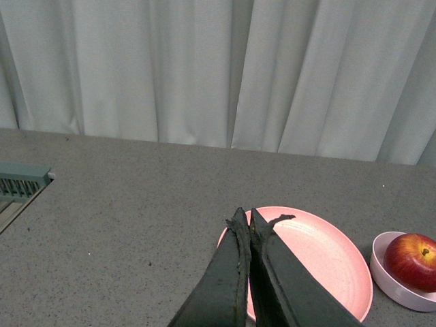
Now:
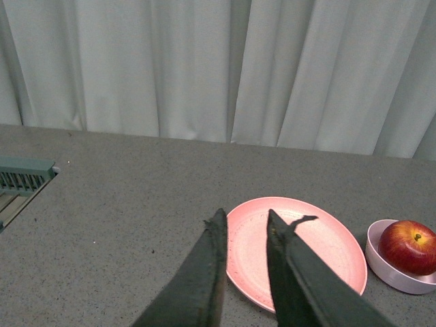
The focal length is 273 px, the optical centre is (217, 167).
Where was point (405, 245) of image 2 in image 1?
[412, 260]
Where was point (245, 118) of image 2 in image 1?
[246, 124]
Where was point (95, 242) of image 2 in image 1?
[89, 253]
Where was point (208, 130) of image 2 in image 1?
[208, 135]
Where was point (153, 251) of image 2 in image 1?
[150, 264]
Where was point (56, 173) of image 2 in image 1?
[52, 179]
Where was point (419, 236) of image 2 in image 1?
[427, 250]
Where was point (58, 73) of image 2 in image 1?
[55, 76]
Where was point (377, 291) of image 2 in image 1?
[383, 308]
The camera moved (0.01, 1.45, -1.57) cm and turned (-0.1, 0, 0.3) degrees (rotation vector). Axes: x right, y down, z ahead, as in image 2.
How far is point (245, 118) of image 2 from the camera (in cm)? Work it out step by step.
Same point in image 1: (246, 124)
Lens distortion: small
With the camera's turn undone = (246, 124) rotated by (0.1, 0, -0.3) degrees = (246, 123)
Disparity in y = 123 - 118 = 5 px, too small to triangulate
Estimated depth ≈ 70.2 cm
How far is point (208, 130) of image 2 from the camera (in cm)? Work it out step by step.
Same point in image 1: (208, 135)
Lens distortion: small
With the camera's turn undone = (208, 135) rotated by (0.1, 0, -0.3) degrees = (208, 135)
Disparity in y = 135 - 130 = 5 px, too small to triangulate
Estimated depth ≈ 73.8 cm
